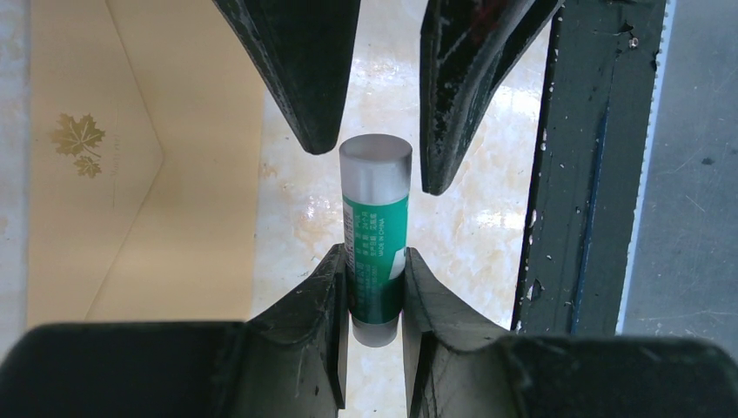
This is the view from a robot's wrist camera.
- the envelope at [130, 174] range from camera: 202 mm
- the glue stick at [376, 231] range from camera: 104 mm
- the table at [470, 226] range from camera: 288 mm
